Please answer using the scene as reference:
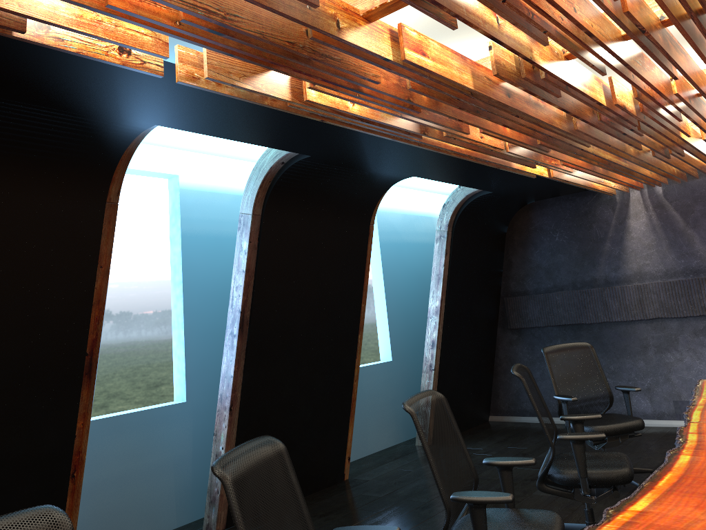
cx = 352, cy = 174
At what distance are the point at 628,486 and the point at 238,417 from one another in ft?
11.4

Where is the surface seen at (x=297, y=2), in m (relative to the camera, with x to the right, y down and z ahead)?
(-0.24, -0.73, 2.58)

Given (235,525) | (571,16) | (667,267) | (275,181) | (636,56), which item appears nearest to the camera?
(235,525)

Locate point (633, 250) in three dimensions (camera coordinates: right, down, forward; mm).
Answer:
(3672, 994, 7923)

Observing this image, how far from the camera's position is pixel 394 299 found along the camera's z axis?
8634 millimetres

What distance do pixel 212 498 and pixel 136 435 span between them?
86cm

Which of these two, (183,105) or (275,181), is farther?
(275,181)

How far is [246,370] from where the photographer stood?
5343 mm

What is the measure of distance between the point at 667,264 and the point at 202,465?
5955mm

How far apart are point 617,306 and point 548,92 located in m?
5.23

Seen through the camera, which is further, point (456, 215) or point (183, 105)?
point (456, 215)

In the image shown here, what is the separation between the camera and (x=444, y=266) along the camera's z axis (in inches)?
308

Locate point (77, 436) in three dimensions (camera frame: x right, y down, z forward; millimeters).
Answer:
(-1928, 1834, 4233)

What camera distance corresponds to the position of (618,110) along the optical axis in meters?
4.38

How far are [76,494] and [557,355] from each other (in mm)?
4227

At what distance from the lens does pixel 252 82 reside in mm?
3257

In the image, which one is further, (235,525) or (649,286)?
(649,286)

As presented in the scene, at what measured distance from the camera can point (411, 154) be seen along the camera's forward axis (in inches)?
213

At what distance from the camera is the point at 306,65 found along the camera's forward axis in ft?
9.87

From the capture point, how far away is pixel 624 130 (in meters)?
4.93

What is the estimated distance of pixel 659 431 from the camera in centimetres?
722

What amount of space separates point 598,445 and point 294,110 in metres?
4.08

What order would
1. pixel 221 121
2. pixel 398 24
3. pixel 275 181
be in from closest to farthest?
pixel 398 24 < pixel 221 121 < pixel 275 181
